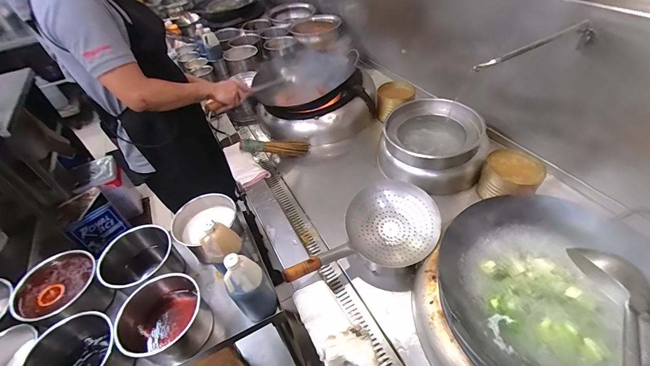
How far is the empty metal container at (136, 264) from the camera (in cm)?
82.0
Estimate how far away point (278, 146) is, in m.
1.191
